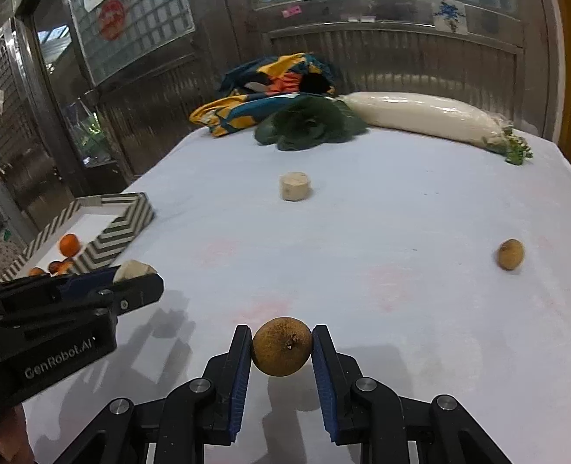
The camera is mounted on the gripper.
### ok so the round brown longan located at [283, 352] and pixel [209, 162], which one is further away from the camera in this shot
pixel [209, 162]

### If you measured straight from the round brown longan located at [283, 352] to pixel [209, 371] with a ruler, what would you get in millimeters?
34

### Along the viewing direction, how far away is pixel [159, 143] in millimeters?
965

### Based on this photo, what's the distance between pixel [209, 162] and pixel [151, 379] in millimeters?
354

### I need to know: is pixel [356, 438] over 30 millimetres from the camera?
yes

